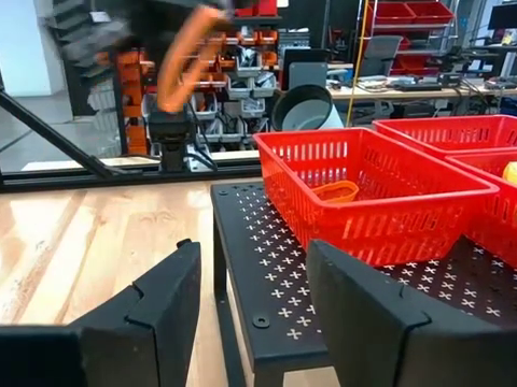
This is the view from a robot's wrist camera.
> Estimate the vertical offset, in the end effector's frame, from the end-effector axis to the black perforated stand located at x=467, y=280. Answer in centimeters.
down 6.8
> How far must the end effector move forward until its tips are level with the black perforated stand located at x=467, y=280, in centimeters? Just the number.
8.5
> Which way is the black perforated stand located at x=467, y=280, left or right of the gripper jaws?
right
